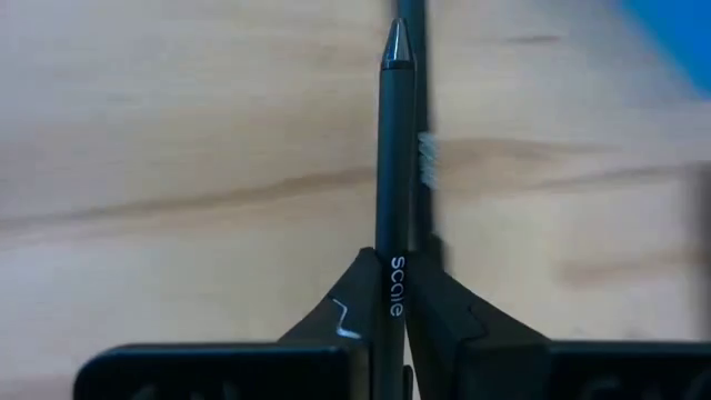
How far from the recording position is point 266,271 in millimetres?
136

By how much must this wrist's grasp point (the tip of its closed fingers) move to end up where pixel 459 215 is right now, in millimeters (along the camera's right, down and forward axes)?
(31, -14, 36)

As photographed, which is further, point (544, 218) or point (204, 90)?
point (544, 218)

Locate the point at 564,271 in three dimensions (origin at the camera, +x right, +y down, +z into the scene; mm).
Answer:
(92, 30, 159)

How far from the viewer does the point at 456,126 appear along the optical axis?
138mm

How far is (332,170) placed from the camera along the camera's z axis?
0.133 m

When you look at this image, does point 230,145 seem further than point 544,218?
No

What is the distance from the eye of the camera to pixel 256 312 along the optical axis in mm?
138

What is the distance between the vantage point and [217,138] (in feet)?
0.405

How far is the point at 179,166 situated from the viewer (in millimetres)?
123

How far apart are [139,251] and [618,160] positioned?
19.4cm

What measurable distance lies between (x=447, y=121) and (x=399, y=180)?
0.050 m

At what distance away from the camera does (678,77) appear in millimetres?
150

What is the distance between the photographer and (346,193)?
135 millimetres

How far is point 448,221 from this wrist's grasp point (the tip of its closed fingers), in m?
0.045

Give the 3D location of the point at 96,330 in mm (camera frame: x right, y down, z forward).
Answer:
(-95, 46, 129)

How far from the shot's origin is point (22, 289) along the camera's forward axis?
12.2 centimetres

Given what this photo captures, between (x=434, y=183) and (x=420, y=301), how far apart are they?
2.86 inches

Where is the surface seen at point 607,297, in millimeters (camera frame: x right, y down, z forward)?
(116, 44, 166)

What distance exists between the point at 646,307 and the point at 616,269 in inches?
1.14

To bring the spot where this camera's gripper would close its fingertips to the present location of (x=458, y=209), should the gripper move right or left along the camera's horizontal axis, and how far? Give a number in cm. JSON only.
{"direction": "right", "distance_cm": 3.0}

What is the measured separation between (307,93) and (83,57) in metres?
0.070

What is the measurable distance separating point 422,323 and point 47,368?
14.1 cm

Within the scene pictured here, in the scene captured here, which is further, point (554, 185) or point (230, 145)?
point (554, 185)

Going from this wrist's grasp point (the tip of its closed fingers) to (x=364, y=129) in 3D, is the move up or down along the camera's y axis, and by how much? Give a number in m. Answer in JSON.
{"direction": "up", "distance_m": 0.046}
